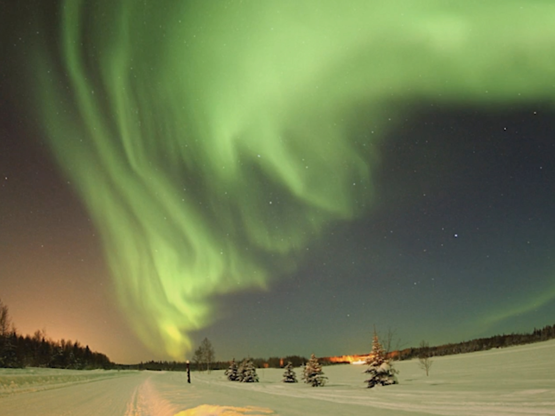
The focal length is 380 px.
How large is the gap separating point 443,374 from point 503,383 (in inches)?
762

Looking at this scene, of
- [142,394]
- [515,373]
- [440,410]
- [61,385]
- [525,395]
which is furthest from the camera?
[61,385]

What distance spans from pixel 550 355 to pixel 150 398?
5351 cm

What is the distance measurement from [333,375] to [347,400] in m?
48.6

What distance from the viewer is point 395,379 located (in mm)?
28468

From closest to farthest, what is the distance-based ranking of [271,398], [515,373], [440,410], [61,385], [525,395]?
1. [440,410]
2. [525,395]
3. [271,398]
4. [515,373]
5. [61,385]

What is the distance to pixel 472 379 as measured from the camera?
28.7 meters

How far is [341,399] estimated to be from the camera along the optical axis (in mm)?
17779

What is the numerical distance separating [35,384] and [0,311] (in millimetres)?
54620

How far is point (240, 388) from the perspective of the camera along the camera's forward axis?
28.7m

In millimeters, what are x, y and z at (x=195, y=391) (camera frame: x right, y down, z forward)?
(-5339, 11899, 24434)

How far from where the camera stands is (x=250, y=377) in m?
48.0

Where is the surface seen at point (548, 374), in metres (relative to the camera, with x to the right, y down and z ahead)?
(20.19, 12.43, 28.69)

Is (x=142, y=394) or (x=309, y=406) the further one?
(x=142, y=394)

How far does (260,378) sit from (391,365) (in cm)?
4485

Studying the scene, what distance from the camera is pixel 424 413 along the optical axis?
1130cm

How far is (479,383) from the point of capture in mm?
24492

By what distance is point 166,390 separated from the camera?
28460mm

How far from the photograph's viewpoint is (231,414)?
1101cm

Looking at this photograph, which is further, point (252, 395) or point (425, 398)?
point (252, 395)

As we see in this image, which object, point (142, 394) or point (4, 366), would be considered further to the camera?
point (4, 366)

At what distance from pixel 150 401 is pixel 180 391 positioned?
5.53 m

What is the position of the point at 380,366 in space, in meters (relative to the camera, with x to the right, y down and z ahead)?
(7.65, 11.82, 28.39)
